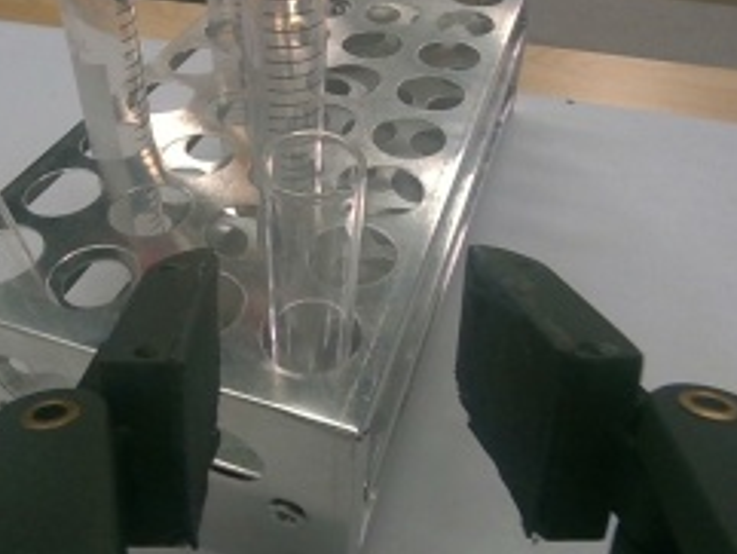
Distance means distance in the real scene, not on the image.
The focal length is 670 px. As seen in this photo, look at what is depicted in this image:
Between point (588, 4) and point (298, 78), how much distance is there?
7.122ft

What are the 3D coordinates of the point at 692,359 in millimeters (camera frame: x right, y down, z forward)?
(102, 27, 222)

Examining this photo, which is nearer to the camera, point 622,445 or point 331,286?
point 622,445

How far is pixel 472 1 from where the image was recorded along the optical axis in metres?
0.235

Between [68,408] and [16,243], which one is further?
[16,243]

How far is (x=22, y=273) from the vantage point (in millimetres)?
132

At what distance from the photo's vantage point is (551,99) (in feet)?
1.113

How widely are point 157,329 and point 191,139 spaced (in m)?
0.101

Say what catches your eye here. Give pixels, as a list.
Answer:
- uncapped clear glass tube (313, 249)

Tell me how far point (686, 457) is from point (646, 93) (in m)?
0.361

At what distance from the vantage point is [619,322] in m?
0.231

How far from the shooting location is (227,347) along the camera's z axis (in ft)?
0.396

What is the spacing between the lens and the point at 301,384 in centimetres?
11.5

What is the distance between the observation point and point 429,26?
0.721 ft

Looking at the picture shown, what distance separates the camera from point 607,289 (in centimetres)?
24.4

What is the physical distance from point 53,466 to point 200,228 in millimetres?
91

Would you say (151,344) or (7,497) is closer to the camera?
(7,497)

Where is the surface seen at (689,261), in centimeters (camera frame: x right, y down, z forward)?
(11.6, -0.5, 25.7)
